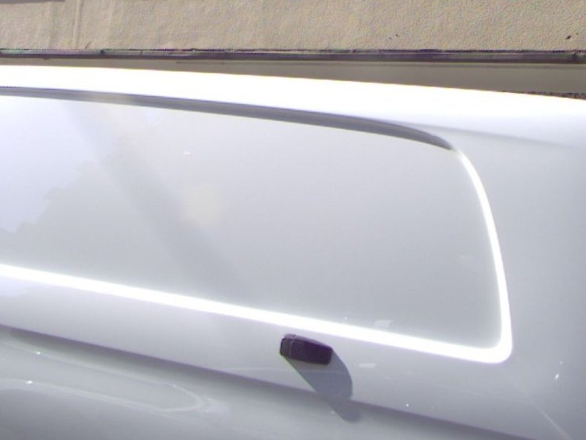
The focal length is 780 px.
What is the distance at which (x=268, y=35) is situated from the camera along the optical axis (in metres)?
9.23

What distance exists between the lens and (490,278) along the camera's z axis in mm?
1640

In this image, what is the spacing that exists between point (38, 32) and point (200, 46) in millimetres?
3031

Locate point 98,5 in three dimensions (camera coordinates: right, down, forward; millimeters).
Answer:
(-2694, -2832, 10784)

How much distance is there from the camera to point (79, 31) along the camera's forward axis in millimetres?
10868

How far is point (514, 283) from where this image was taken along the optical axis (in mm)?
1491

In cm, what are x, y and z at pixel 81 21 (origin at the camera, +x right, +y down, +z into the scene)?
(-295, -265, 1087)

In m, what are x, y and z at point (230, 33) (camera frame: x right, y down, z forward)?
(-0.76, -2.18, 9.53)

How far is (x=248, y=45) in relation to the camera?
9.36 meters

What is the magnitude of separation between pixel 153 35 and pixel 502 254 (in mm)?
9251

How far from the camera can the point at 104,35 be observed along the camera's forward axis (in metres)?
10.6

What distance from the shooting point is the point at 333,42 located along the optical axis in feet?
28.7

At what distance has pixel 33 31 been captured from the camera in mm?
11403

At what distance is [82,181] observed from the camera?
228 cm

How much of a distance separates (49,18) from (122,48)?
1561mm
